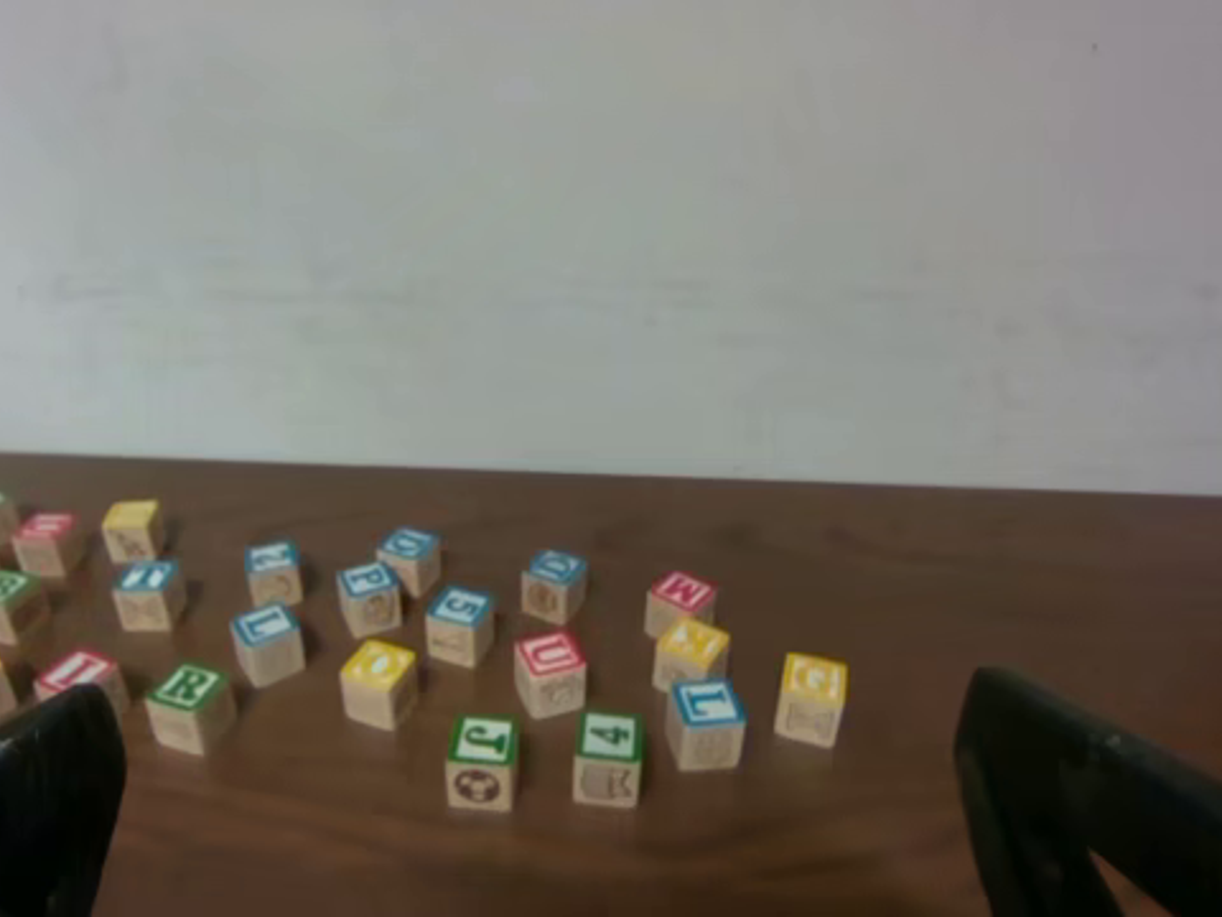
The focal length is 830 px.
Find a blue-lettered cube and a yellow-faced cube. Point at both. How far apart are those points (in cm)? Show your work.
Blue-lettered cube: at (266, 627), depth ≈ 45.4 cm
Yellow-faced cube: at (815, 676), depth ≈ 41.8 cm
Offset across the image ≈ 29.0 cm
Depth offset = 45.4 - 41.8 = 3.6 cm
Total distance = √(offset across the image² + depth offset²) = √(29.0² + 3.6²) = 29.2 cm
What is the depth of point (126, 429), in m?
0.682
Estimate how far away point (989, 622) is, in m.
0.499
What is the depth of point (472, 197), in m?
0.570
